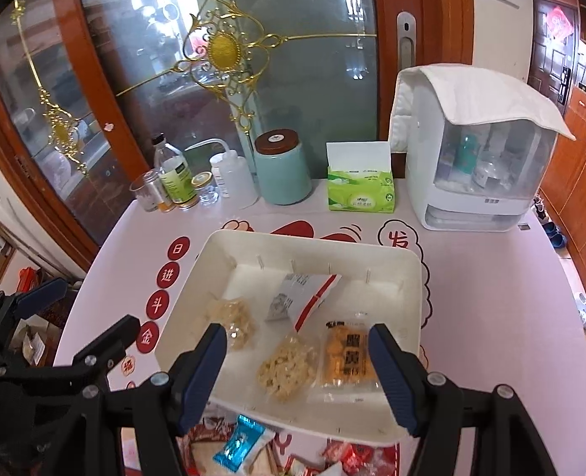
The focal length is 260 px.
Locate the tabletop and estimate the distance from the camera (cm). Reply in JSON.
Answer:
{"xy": [497, 290], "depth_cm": 33.2}

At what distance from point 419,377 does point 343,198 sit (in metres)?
0.418

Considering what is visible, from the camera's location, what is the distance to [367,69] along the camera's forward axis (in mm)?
410

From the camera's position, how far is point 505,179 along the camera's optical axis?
313 millimetres

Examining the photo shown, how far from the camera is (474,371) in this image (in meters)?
0.261

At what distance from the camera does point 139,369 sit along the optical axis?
1.111 ft

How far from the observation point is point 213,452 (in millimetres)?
236

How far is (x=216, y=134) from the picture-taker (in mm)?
549

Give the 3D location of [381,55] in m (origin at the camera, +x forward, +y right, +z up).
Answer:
(0.372, 0.161, 0.346)

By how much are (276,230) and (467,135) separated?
37.8 centimetres

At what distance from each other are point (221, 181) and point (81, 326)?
47.4cm

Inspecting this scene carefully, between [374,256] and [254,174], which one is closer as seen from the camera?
[374,256]

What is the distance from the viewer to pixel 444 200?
0.359m

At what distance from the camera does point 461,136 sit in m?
0.297

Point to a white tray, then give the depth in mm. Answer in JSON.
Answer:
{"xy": [416, 290], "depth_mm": 287}

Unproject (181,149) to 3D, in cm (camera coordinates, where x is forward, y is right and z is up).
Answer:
(57.9, -28.0, 22.7)

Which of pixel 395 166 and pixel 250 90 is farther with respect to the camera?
pixel 395 166

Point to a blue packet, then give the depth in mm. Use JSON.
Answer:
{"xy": [240, 443], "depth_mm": 228}

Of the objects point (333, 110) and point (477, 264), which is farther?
point (333, 110)

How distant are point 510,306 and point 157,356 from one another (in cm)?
54.8
